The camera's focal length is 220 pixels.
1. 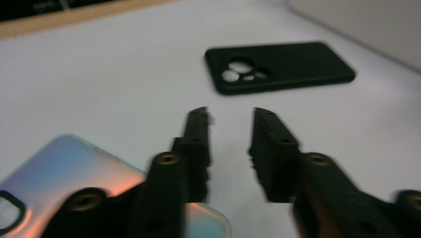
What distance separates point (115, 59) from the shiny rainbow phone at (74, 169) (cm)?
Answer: 14.0 cm
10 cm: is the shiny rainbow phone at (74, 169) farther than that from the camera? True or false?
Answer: true
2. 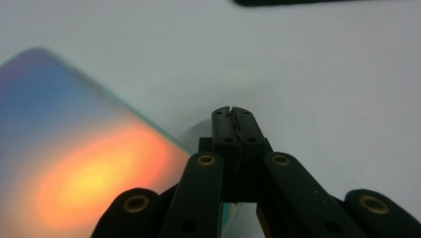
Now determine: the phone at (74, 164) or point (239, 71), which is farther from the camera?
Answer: point (239, 71)
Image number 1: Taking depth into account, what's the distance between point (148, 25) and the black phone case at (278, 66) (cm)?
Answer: 19.1 cm
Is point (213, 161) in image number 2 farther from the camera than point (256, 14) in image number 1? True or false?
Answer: false
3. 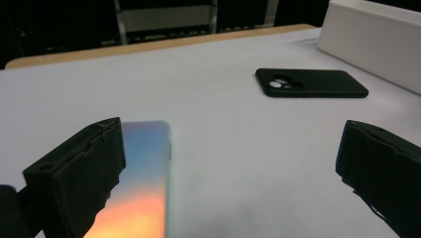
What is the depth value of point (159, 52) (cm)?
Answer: 41.7 cm
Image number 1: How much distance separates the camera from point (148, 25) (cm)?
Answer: 30.4 cm
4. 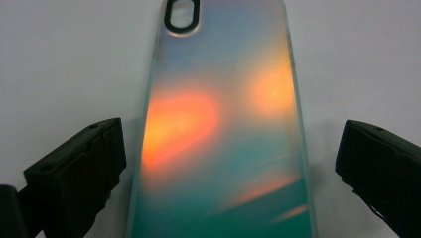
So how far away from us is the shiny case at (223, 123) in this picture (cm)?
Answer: 9.2 cm
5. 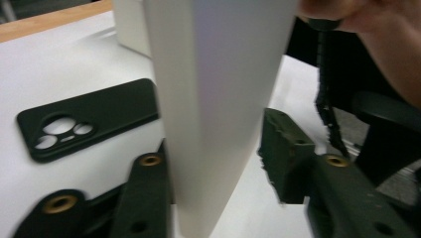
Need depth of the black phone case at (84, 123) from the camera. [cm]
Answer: 24.1 cm
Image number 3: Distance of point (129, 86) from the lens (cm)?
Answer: 31.4 cm
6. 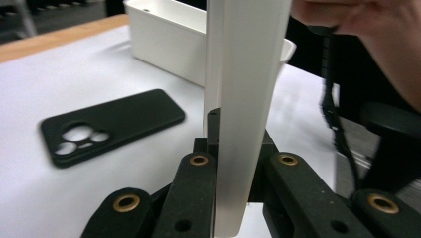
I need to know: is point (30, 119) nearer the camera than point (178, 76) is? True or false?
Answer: true
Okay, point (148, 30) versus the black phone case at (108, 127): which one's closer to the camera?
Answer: the black phone case at (108, 127)
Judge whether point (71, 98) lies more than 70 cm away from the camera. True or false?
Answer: false
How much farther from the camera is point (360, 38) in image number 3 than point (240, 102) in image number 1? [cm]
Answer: 17.9 cm
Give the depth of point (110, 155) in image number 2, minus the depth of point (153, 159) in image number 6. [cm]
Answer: -14.4 cm
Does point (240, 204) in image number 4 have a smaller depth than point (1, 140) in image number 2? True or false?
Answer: true
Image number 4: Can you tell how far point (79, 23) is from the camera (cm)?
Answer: 13.2 cm
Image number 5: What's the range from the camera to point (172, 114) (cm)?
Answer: 6.6 cm
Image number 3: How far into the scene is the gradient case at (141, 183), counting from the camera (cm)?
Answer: 18.6 cm
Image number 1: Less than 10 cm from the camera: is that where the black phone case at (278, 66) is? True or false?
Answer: false
